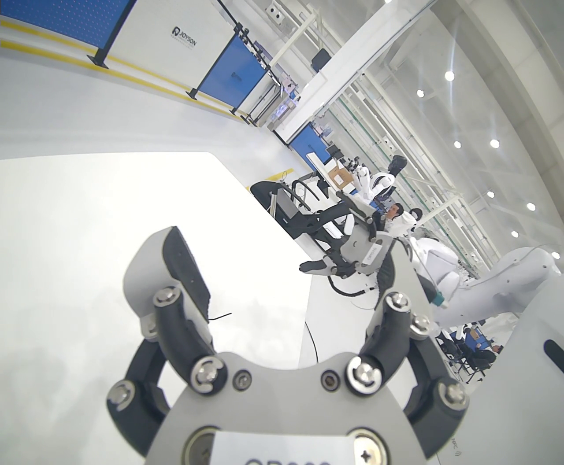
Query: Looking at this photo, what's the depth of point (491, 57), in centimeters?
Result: 372.1 cm
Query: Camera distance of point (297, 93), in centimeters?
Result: 546.6 cm
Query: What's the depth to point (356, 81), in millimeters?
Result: 5465 mm
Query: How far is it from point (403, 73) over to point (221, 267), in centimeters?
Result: 683.5 cm
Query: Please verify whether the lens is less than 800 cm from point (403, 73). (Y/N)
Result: Y
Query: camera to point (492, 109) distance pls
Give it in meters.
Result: 4.477 m
